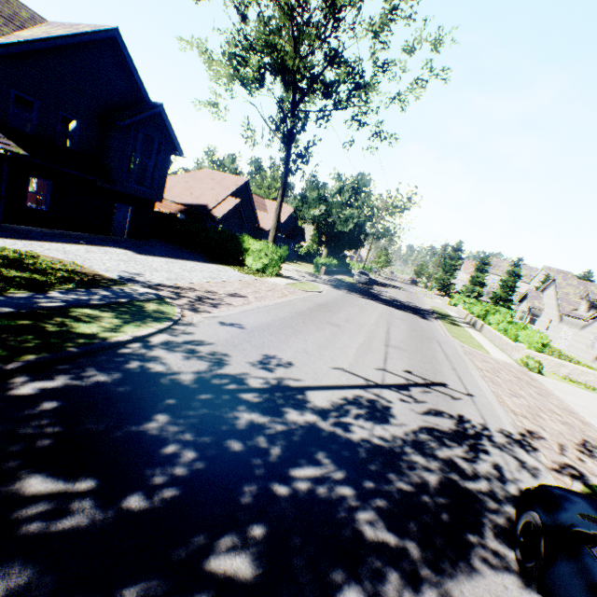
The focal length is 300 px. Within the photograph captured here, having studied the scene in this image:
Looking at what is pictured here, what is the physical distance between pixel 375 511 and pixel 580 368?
1880cm

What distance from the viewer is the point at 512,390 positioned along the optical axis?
1105 cm

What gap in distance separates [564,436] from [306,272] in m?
26.6

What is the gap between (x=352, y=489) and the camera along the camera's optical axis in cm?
429

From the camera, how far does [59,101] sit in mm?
15156

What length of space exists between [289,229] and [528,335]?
118 feet

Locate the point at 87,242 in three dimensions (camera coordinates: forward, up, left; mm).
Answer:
(15789, 2936, 11176)

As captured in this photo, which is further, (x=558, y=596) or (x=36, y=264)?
(x=36, y=264)

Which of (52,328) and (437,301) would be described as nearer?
(52,328)

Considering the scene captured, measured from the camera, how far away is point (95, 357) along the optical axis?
18.8ft

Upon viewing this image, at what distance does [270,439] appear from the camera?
4820 millimetres

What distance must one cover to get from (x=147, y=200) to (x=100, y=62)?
7.95 meters

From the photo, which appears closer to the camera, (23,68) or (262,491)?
(262,491)

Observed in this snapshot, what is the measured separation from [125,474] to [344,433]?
141 inches

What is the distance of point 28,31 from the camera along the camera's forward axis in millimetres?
15031

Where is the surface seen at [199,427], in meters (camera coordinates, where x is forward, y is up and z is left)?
(4.64, -2.01, 1.54)

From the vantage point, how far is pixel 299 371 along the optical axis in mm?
7613

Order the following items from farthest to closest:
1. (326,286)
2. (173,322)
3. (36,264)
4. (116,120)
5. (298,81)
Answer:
(326,286) > (298,81) > (116,120) > (36,264) > (173,322)

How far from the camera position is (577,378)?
1630 centimetres

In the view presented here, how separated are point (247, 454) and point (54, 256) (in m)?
11.9

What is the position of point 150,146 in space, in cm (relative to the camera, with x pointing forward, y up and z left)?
(2203, 1119, 1091)

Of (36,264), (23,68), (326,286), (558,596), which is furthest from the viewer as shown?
(326,286)

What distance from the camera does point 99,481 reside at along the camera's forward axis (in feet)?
11.0
